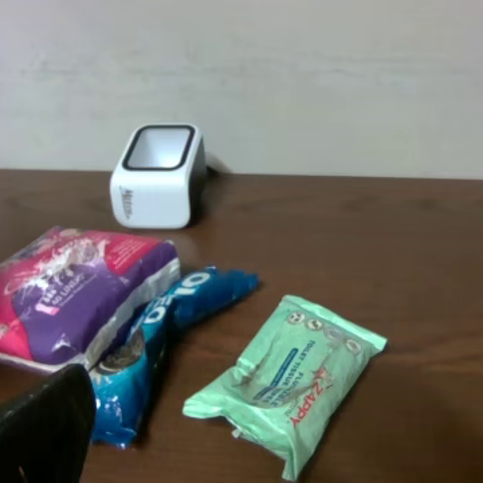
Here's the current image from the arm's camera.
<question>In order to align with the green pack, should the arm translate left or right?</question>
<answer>Left.</answer>
